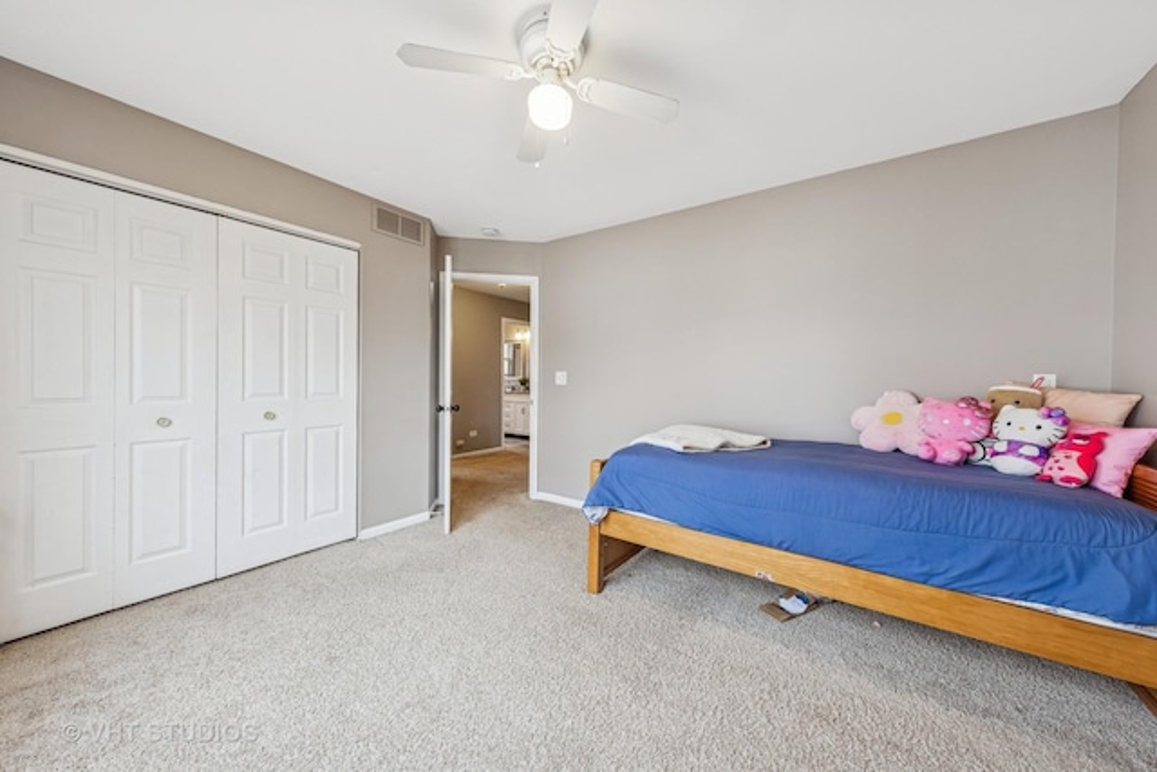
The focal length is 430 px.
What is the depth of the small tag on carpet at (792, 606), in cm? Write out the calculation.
Endpoints: (760, 608), (823, 601)
True span ≈ 30.3 cm
Apparent span = √((823 − 760)² + (608 − 601)²) = 63 px
Distance = focal length × true span / apparent span = 430 × 30.3 / 63 = 206.8 cm
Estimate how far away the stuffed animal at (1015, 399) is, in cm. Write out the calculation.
Endpoints: (986, 400), (1043, 391)
True span ≈ 26.6 cm
Apparent span = √((1043 − 986)² + (400 − 391)²) = 58 px
Distance = focal length × true span / apparent span = 430 × 26.6 / 58 = 197.2 cm
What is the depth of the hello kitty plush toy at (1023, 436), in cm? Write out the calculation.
Endpoints: (991, 429), (1068, 429)
True span ≈ 31.2 cm
Apparent span = 1068 − 991 = 77 px
Distance = focal length × true span / apparent span = 430 × 31.2 / 77 = 174.2 cm
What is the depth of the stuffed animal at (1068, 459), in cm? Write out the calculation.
Endpoints: (1082, 431), (1062, 487)
True span ≈ 21.6 cm
Apparent span = √((1082 − 1062)² + (487 − 431)²) = 59 px
Distance = focal length × true span / apparent span = 430 × 21.6 / 59 = 157.4 cm
